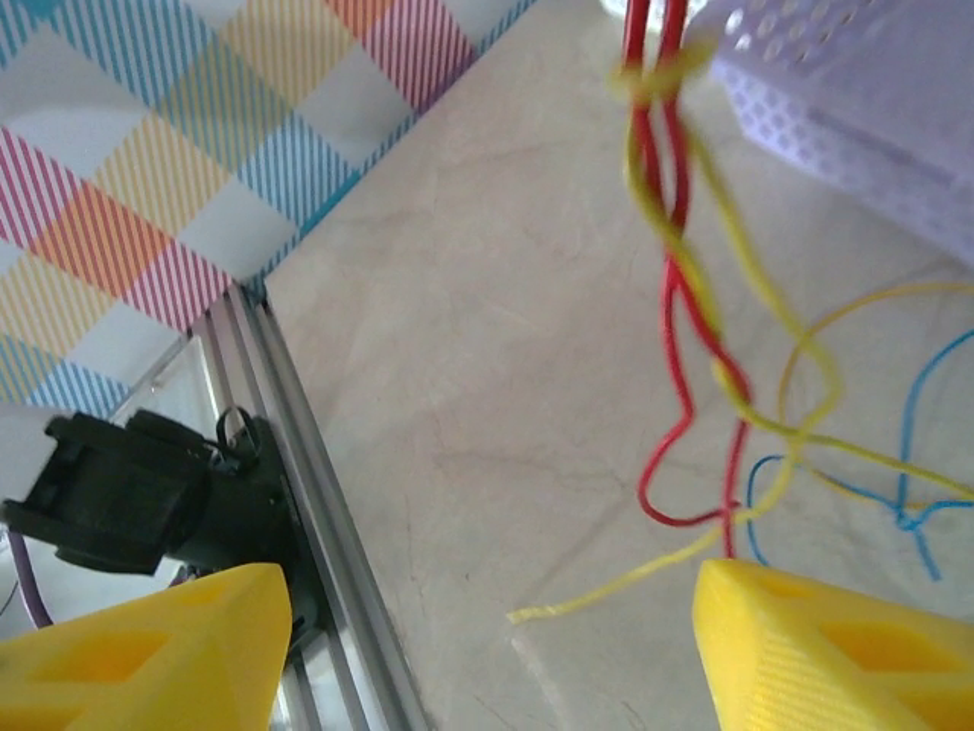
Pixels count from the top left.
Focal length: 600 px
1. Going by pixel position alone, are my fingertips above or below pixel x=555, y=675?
Above.
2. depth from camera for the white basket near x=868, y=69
0.323 m.
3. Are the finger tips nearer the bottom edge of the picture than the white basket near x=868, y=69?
Yes.
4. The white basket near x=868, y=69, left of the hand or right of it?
Right.
